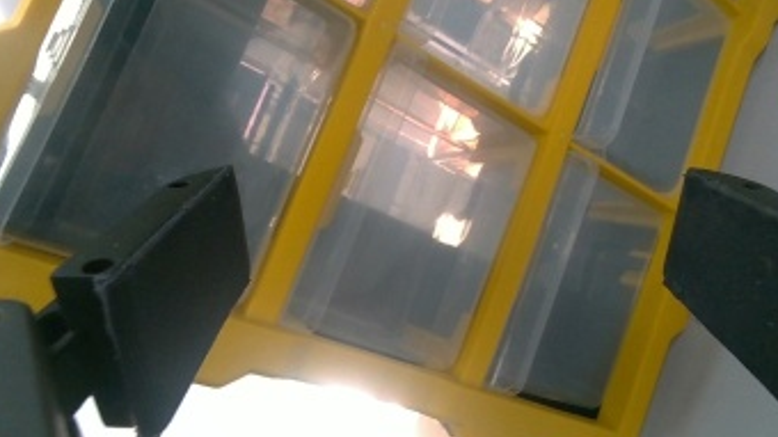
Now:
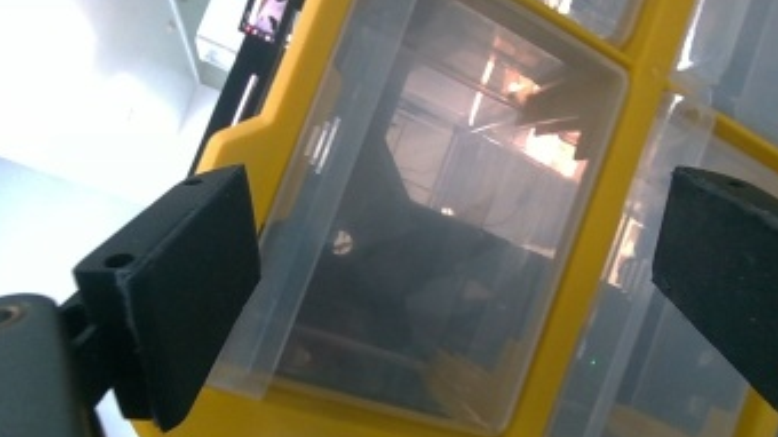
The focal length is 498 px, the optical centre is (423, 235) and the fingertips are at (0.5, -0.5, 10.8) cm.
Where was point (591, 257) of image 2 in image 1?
[323, 170]
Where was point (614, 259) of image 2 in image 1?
[346, 173]
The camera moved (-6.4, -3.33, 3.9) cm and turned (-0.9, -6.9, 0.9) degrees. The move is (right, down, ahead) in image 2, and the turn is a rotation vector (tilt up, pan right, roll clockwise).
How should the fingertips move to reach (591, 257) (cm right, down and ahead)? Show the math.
In image 1: (323, 170)
Lens distortion: small
Without the rotation = (323, 170) rotated by (0.9, 6.9, -0.9) degrees = (383, 164)
Parallax in x = 383 - 591 = -208 px
Pixels from centre = 383 - 423 = -40 px
Depth = (focal length * move right - pixels from centre * move ahead) / parallax = (498 * (-6.4) - (-40) * 3.9) / (-208) = (-3187.2 - (-156)) / (-208) = -3031.2 / (-208) = 14.6 cm
Right of the camera = (x - centre x) * depth / focal length = (591 - 423) * 14.6 / 498 = 4.9 cm
Down from the camera = (y - centre y) * depth / focal length = (257 - 235) * 14.6 / 498 = 0.6 cm
From the fingertips = (right, down, depth) - fingertips = (4.9, 0.6, 14.6) - (0.5, -0.5, 10.8) = (4.4, 1.1, 3.8) cm
Between the fingers? no
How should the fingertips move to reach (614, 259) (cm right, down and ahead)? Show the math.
In image 1: (346, 173)
Lens distortion: small
Without the rotation = (346, 173) rotated by (0.9, 6.9, -0.9) degrees = (405, 167)
Parallax in x = 405 - 614 = -209 px
Pixels from centre = 405 - 423 = -18 px
Depth = (focal length * move right - pixels from centre * move ahead) / parallax = (498 * (-6.4) - (-18) * 3.9) / (-209) = (-3187.2 - (-70.2)) / (-209) = -3117 / (-209) = 14.9 cm
Right of the camera = (x - centre x) * depth / focal length = (614 - 423) * 14.9 / 498 = 5.7 cm
Down from the camera = (y - centre y) * depth / focal length = (259 - 235) * 14.9 / 498 = 0.7 cm
From the fingertips = (right, down, depth) - fingertips = (5.7, 0.7, 14.9) - (0.5, -0.5, 10.8) = (5.2, 1.2, 4.1) cm
Between the fingers? no
